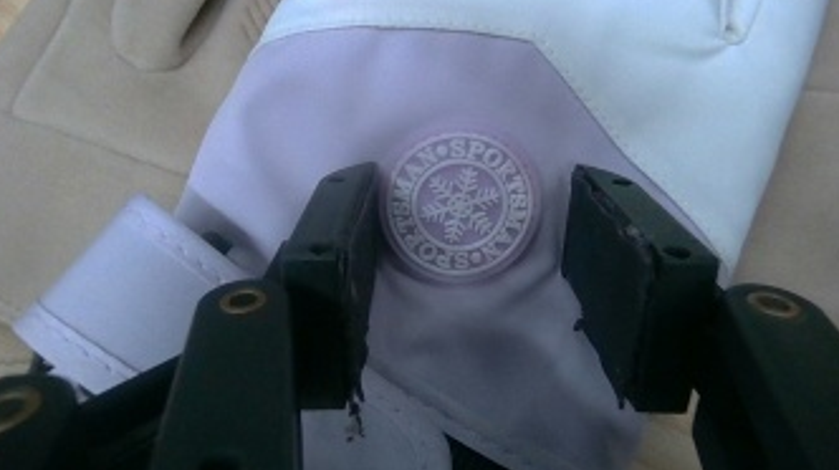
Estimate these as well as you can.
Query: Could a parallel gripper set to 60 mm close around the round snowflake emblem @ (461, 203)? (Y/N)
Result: Y
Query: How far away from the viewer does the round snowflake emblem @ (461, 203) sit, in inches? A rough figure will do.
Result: Approx. 4 in
